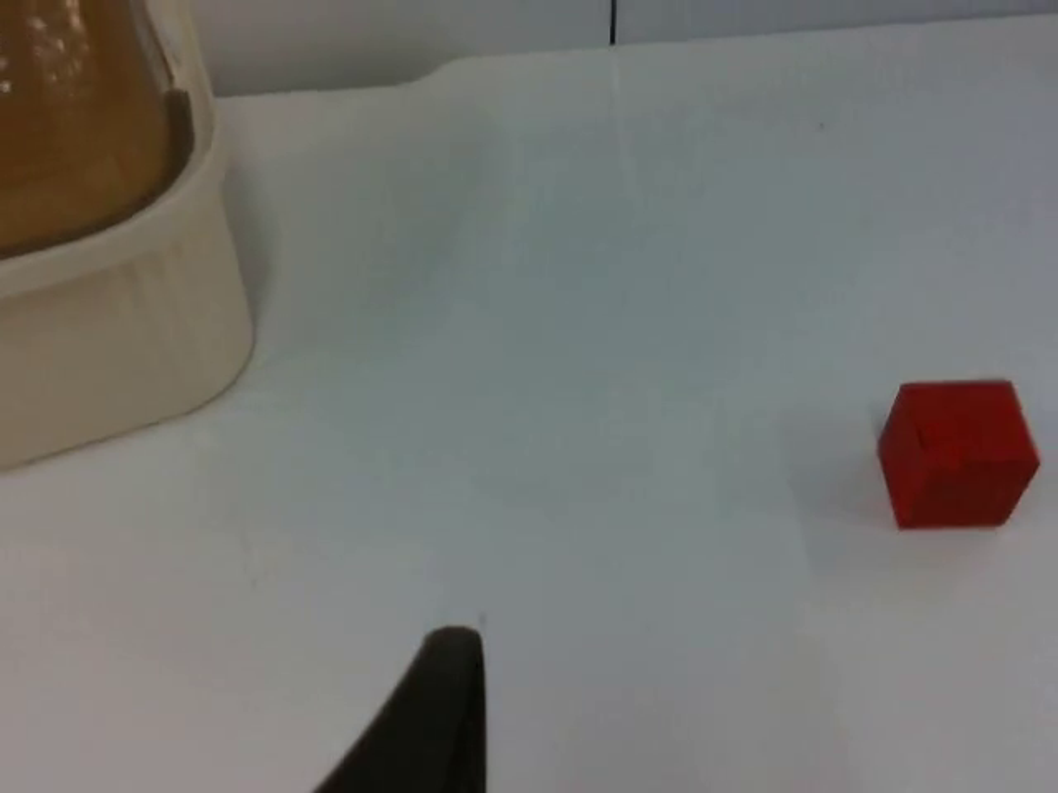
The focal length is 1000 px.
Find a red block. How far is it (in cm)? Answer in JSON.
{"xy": [957, 455], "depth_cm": 44.3}
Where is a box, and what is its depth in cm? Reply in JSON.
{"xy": [100, 316], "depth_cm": 46.0}
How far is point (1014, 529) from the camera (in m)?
0.475
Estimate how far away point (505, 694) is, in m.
0.436
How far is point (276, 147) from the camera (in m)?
0.685
